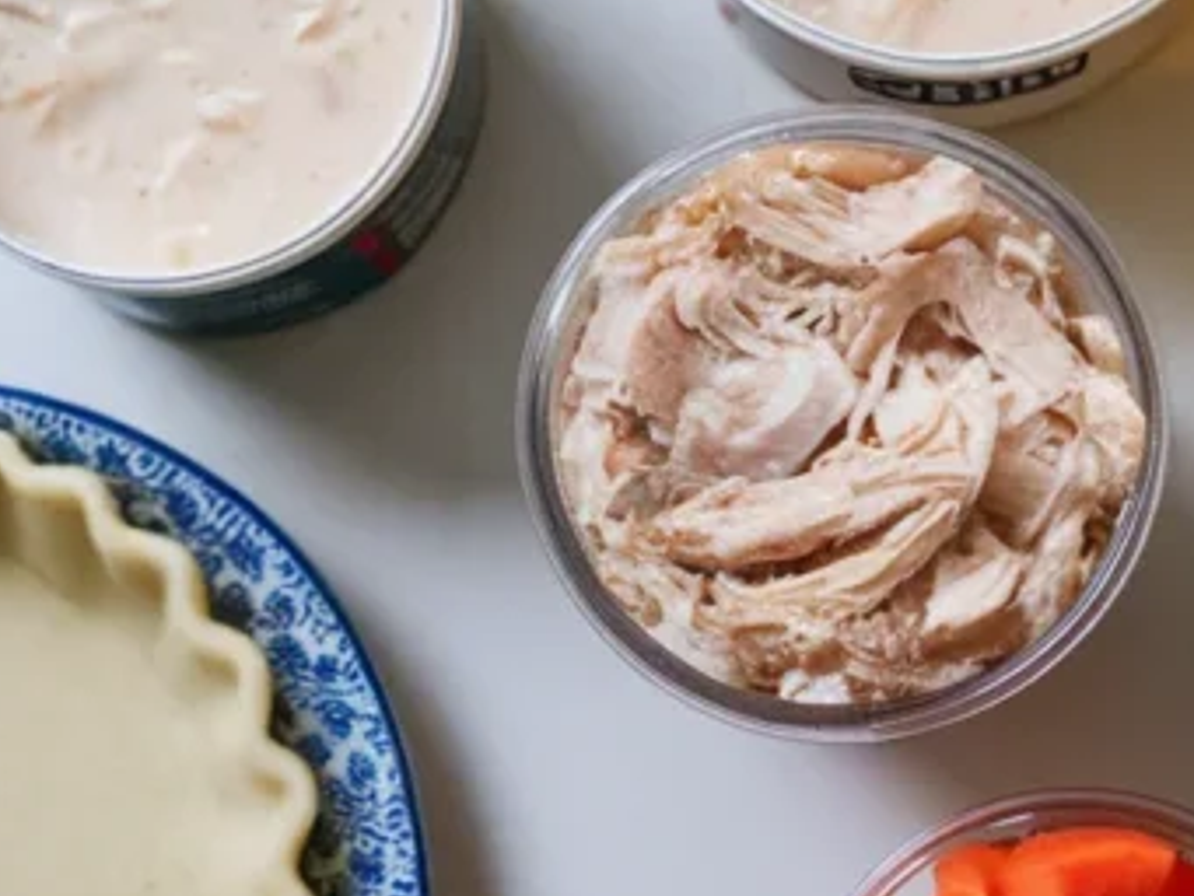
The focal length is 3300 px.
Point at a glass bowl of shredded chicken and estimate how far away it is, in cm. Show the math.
Pixel: (838, 428)
Edges: (530, 355), (1157, 491)
Span in the image = sqrt((1157 - 530)**2 + (491 - 355)**2) = 642 px
True span ~ 11.6 cm
Distance = focal length * true span / span in the image = 3300 * 11.6 / 642 = 59.6 cm
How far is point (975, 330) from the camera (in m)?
0.603
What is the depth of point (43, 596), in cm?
66.0
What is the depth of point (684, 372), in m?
0.602
